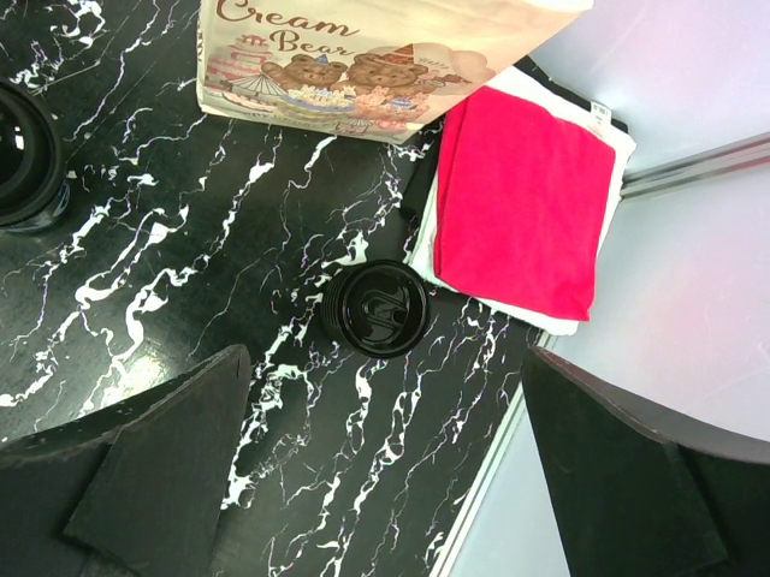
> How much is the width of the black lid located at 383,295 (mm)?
79 mm.
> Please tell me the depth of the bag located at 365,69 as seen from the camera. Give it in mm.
356 mm.
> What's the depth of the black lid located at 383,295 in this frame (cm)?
43.8 cm.
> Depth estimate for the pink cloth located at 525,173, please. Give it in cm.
52.0 cm.
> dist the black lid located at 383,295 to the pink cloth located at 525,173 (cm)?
22.2 cm.
